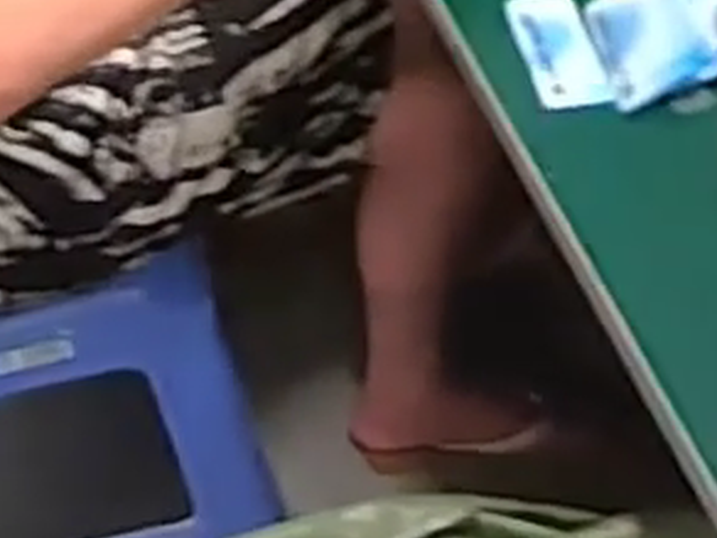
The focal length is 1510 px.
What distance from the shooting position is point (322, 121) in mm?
1080

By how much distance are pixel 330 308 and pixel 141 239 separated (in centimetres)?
77.5

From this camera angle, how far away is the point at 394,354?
1.41 m

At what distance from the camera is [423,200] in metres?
1.26

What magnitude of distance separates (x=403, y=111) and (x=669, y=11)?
0.42 metres

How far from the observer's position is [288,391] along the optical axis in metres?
1.83

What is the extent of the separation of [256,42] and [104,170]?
140 mm

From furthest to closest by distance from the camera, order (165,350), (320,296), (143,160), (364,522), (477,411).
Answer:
(320,296)
(477,411)
(165,350)
(143,160)
(364,522)

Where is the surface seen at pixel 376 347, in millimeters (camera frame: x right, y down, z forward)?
(17, 74, 1420)

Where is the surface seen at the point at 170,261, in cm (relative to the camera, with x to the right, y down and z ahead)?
(-13.5, -0.5, 108.0)

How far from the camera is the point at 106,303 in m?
1.07

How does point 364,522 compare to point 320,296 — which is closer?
point 364,522

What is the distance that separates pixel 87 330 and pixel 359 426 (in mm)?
494

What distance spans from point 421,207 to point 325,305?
1.838 ft

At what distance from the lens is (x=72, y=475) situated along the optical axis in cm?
161.7

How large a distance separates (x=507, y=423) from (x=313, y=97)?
22.96 inches

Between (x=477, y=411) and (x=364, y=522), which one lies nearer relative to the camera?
(x=364, y=522)

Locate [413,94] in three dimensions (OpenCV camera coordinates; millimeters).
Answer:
(43, -137, 1181)

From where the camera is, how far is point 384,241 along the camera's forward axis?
1295mm

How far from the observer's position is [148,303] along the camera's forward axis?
1086mm

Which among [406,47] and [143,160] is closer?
[143,160]

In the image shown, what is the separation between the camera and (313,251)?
1.79 m

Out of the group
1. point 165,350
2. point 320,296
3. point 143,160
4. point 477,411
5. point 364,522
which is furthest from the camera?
point 320,296
